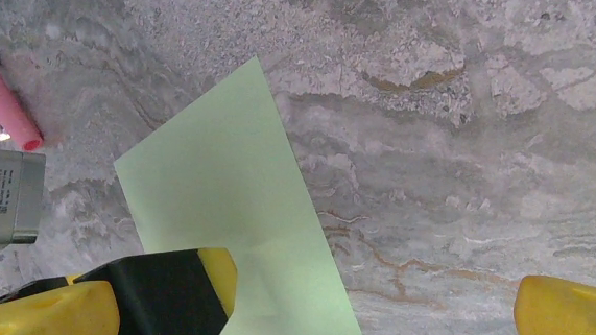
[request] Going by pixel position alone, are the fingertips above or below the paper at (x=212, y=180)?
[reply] below
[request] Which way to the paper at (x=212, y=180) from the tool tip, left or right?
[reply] left
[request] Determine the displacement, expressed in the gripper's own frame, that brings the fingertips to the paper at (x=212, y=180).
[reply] 0.060 m to the left, 0.051 m down, 0.142 m forward
